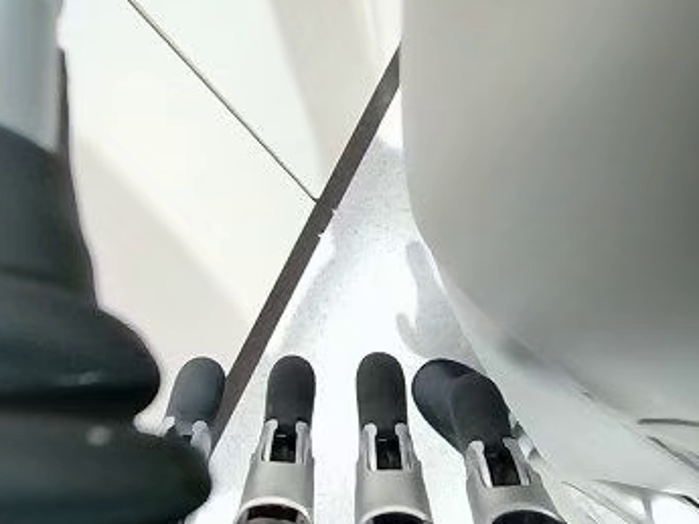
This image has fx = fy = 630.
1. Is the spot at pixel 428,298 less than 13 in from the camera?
no
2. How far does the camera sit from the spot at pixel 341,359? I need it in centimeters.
54.1
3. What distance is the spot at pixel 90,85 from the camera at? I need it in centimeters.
29.5
